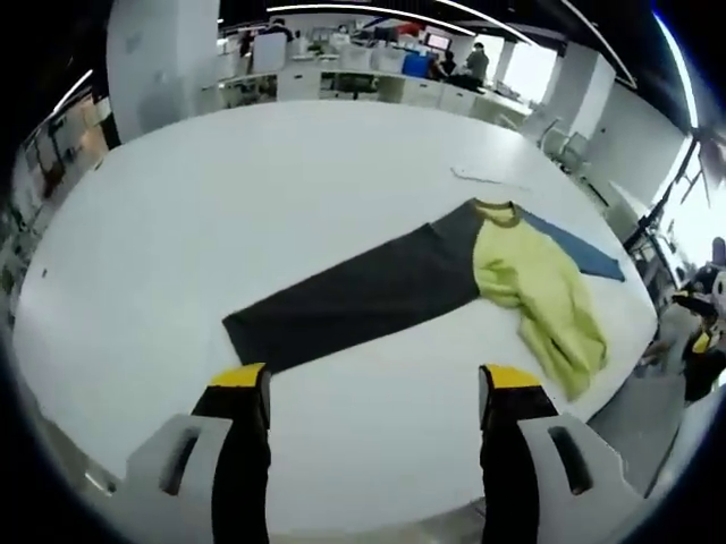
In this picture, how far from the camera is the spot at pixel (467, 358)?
Roughly 26 cm

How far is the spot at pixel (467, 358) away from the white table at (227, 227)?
Roughly 39 cm

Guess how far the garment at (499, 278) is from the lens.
Roughly 33 cm

